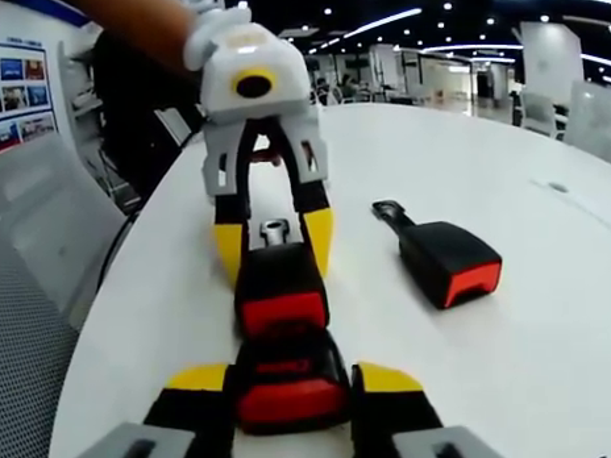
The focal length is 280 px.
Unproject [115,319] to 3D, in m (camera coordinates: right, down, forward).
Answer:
(-0.148, 0.069, 0.171)

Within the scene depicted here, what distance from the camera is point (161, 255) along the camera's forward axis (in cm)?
25.0

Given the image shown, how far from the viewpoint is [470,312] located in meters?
0.145

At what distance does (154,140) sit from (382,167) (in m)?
0.982

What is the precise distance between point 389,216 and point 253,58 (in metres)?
0.181

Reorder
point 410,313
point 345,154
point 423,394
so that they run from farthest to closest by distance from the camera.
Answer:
1. point 345,154
2. point 410,313
3. point 423,394

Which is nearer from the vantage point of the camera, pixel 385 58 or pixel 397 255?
pixel 397 255

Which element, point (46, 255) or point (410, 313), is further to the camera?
point (46, 255)

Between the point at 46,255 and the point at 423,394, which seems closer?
the point at 423,394

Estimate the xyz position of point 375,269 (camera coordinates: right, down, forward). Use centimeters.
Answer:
(5.1, 2.9, 19.6)

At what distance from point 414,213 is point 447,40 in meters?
6.836

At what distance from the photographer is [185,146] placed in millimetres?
1035

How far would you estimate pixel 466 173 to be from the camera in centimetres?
36.0

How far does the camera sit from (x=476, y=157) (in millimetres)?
429

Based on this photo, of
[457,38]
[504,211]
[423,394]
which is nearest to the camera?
[423,394]

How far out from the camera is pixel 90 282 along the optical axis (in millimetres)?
230

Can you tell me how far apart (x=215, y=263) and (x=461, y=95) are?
6.463 m

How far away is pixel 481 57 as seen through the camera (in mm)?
4255

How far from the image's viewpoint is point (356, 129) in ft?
2.377

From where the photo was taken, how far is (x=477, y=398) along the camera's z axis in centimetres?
9.6

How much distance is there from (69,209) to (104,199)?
0.080 metres

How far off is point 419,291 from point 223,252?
0.137 metres

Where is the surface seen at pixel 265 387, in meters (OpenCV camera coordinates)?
(-0.015, 0.063, 0.097)
